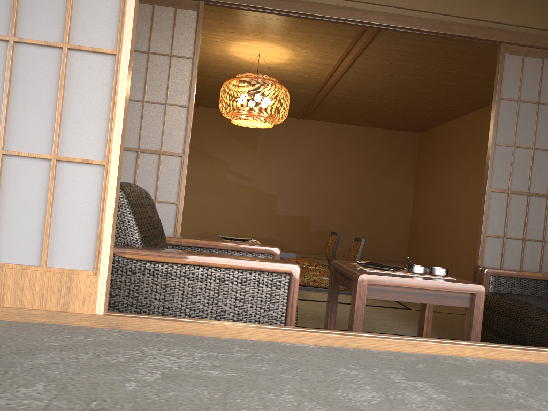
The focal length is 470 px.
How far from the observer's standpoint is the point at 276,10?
9.53 feet

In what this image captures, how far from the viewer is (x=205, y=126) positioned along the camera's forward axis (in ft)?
28.7

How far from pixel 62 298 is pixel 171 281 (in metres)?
0.54

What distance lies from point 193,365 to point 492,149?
8.76 feet

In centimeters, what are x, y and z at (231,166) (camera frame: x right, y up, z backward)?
(-79, 90, -880)

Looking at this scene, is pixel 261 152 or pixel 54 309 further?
pixel 261 152

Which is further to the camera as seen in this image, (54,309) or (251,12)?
(251,12)

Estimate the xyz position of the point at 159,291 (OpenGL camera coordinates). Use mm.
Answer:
(-417, -277, -1722)

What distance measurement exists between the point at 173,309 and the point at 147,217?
0.51m

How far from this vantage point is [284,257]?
169 inches

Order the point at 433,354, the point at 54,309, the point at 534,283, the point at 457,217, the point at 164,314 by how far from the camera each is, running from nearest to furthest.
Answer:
1. the point at 54,309
2. the point at 433,354
3. the point at 164,314
4. the point at 534,283
5. the point at 457,217

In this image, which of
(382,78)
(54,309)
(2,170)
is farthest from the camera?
(382,78)

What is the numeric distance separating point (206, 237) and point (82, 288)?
403 centimetres

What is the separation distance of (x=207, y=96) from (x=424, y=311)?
20.5 ft

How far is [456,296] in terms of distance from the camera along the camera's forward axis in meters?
1.98

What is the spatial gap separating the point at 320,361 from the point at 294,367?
92 mm

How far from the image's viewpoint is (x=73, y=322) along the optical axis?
3.96 ft

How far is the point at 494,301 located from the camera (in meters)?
2.45

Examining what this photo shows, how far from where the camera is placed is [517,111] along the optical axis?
306 cm

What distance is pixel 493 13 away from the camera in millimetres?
3080

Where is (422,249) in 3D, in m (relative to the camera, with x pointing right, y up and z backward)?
(2.63, -0.61, -8.41)

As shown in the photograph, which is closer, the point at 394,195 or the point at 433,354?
the point at 433,354

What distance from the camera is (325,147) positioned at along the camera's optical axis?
8.95 m
